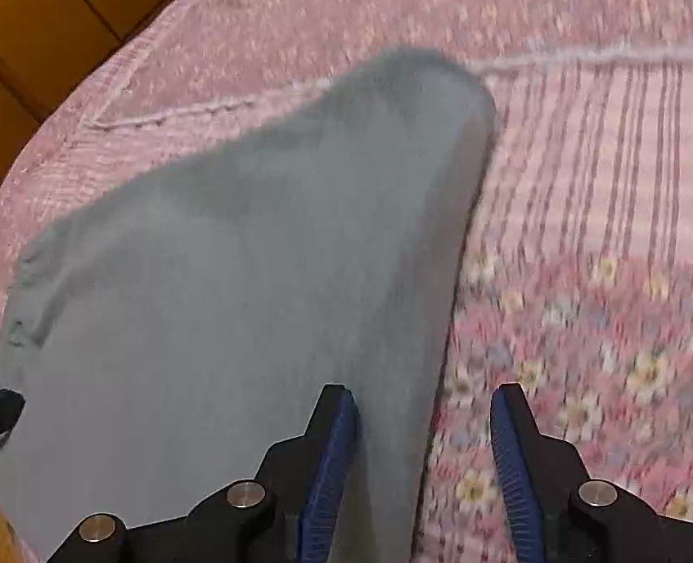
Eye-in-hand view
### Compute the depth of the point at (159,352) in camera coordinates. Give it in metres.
0.184 m

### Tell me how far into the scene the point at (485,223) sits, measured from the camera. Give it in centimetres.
14.1 cm

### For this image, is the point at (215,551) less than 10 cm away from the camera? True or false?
true

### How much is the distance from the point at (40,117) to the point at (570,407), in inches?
72.2 in

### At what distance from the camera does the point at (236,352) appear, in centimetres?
16.3 cm

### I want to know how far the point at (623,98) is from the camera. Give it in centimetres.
13.6 cm

